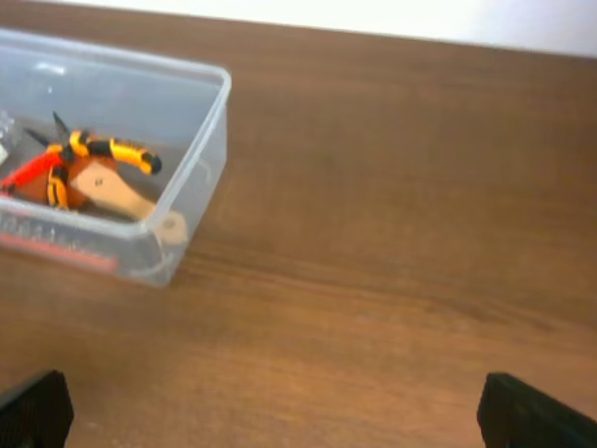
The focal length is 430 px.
Distance from the claw tips to the container at [146, 98] is estimated at 38.2 cm.
